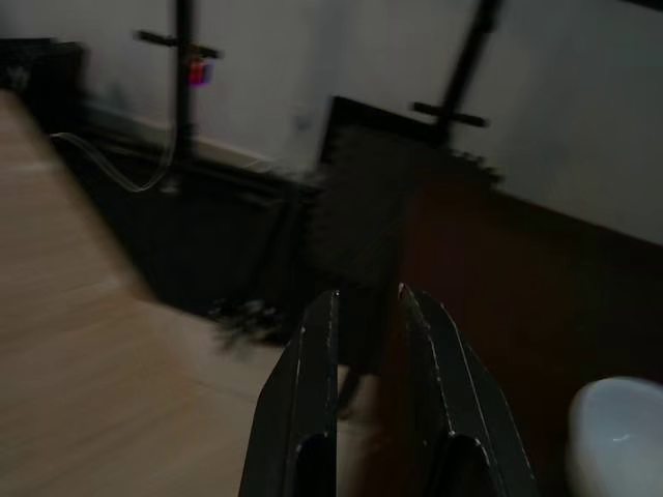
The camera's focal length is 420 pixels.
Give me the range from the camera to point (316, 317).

About 9.4 cm.

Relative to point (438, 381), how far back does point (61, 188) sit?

About 28.7 cm.

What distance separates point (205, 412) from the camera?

About 22.7 cm.

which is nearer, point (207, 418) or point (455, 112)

Point (207, 418).

